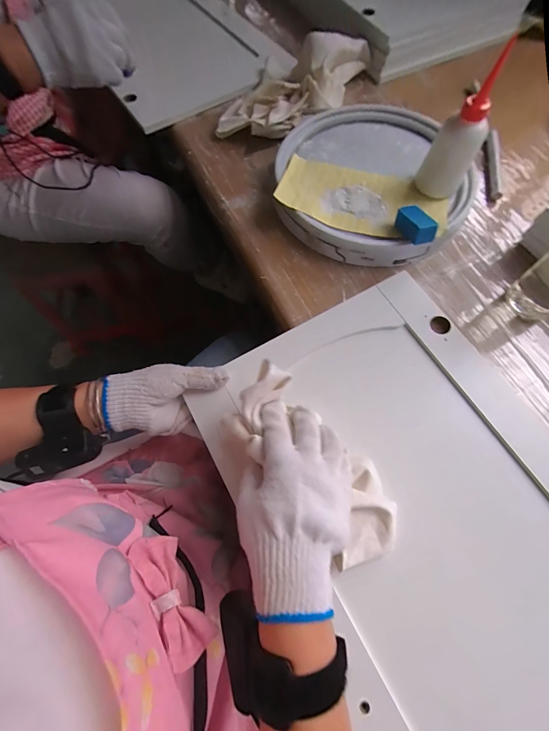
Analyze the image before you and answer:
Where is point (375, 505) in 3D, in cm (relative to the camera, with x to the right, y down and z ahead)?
(9.6, 13.3, 30.0)

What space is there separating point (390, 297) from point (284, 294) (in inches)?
5.55

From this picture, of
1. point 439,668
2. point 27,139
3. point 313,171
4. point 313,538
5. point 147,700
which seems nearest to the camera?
point 147,700

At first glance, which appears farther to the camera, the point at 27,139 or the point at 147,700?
the point at 27,139

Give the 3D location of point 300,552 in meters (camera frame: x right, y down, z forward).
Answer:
(0.019, 0.133, 0.227)

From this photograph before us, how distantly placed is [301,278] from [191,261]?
44.5 cm

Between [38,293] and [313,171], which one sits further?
[38,293]

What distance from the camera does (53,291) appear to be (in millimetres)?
1036

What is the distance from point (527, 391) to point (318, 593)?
34.0cm

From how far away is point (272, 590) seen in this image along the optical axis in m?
0.21

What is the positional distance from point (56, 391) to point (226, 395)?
179 mm

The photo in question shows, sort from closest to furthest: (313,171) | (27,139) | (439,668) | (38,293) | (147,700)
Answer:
(147,700), (439,668), (313,171), (27,139), (38,293)

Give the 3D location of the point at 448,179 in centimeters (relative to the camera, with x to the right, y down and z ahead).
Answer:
(24.6, -26.3, 44.8)

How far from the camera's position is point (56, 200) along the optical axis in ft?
1.97

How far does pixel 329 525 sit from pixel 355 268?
34.6 cm

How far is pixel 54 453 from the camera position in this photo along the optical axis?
307 mm

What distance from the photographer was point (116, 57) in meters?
0.45

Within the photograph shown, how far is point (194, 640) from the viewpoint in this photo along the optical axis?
23.7 cm

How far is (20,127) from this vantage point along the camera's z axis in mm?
581

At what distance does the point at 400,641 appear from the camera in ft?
1.26

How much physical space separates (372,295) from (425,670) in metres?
0.45

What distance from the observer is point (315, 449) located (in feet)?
0.91

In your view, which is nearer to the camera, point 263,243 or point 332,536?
point 332,536
